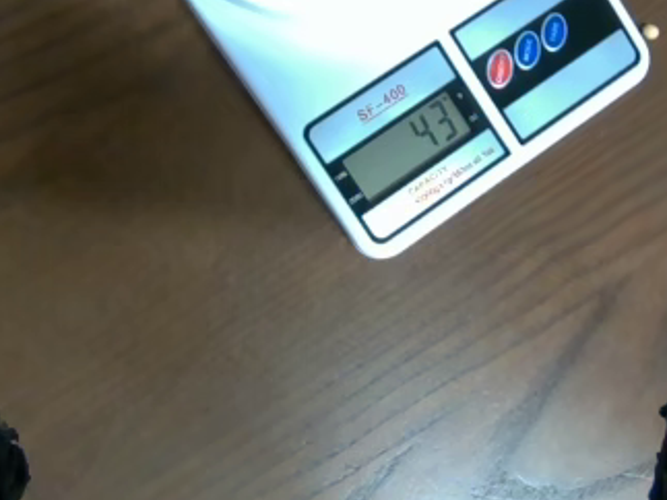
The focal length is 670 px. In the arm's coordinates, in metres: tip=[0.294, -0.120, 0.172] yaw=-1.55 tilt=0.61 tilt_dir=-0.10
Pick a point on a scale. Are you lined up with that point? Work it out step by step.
Scale: at (428, 58)
Going straight down, the gripper lands at: (303, 372)
Error right in the picture ~ 0.047 m
Error up in the picture ~ 0.125 m
Picture right, in the arm's axes = (cos(yaw), sin(yaw)) = (cos(-1.55), sin(-1.55)) = (0.021, -1.000)
Picture up, in the arm's axes = (-sin(yaw), cos(yaw)) = (1.000, 0.021)
Move = error right * picture right + error up * picture up = 0.047 * (0.021, -1.000) + 0.125 * (1.000, 0.021) = (0.126, -0.044) m
New position = tip + move = (0.294, -0.120) + (0.126, -0.044) = (0.420, -0.164) m
Length of the move = sqrt(0.126**2 + (-0.044)**2) = 0.133 m
Lined up (within 0.02 m)? 0.133 >= 0.02, so no
